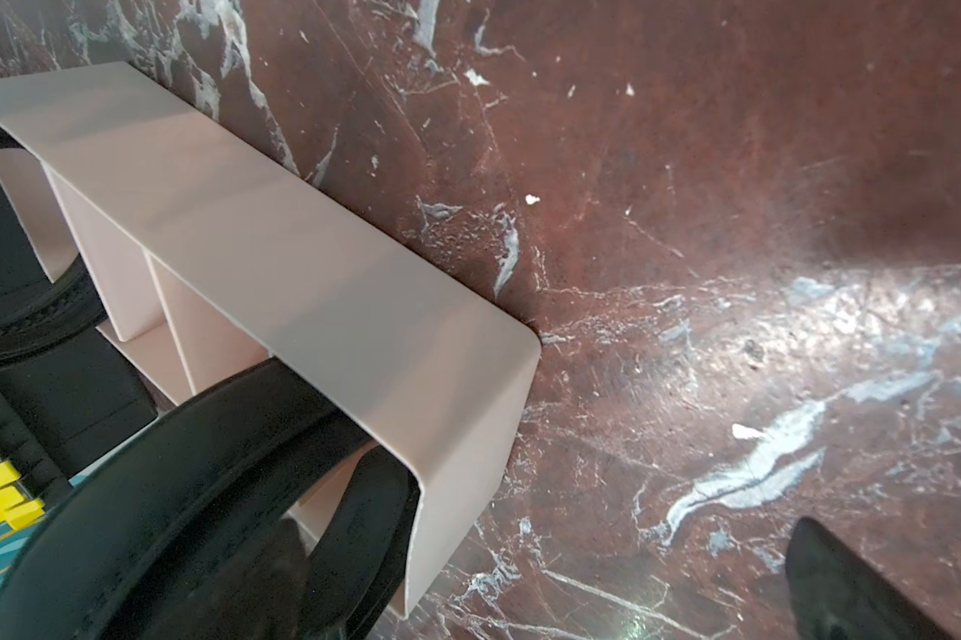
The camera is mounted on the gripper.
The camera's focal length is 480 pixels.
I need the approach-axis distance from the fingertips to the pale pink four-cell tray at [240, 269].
0.096 m.
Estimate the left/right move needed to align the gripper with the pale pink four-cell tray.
Left: 0.113 m.
